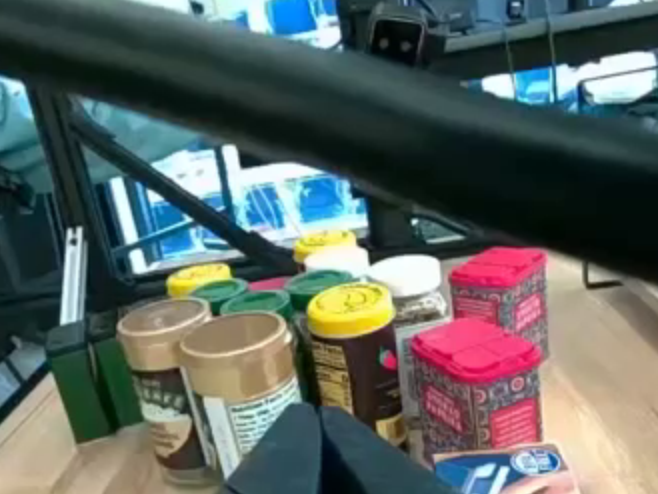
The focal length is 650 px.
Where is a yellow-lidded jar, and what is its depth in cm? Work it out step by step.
Position in the image: (353, 309)
Endpoints: (316, 372), (396, 365)
Size in the image = √((396 - 316)² + (372 - 365)²) = 80 px
True size ≈ 4.5 cm
Distance from the camera = focal length · true size / size in the image = 650 · 4.5 / 80 = 36.6 cm
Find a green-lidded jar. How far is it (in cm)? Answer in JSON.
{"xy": [219, 291], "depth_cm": 43.8}
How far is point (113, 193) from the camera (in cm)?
82.9
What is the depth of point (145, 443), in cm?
47.9
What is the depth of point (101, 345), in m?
0.476
